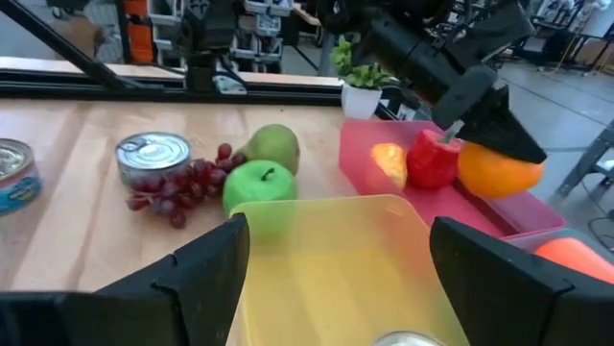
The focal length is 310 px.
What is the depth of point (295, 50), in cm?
370.7
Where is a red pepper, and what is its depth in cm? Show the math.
Pixel: (433, 158)
Edge pixels: (428, 190), (436, 133)
Size in the image = √((436 − 428)² + (190 − 133)²) = 58 px
Real size ≈ 8.6 cm
Depth = focal length × real size / size in the image = 310 × 8.6 / 58 = 46.0 cm
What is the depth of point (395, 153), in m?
0.44
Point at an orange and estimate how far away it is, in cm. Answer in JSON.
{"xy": [499, 164], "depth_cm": 28.9}
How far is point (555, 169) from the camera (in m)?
2.44
